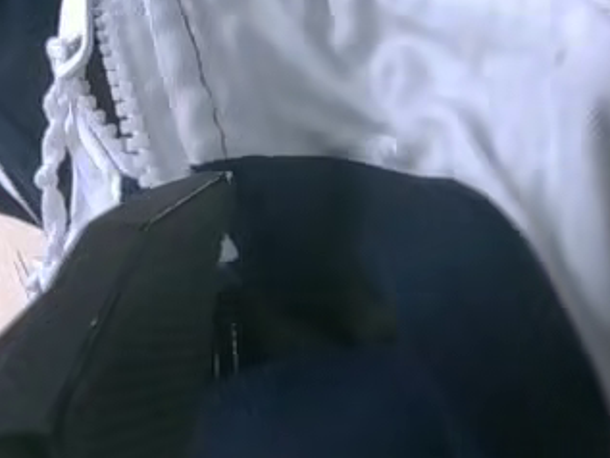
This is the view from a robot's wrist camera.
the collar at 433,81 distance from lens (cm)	10
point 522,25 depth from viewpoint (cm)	9
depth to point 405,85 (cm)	11
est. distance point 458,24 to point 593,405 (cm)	5
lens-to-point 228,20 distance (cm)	12
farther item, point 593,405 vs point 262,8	point 262,8
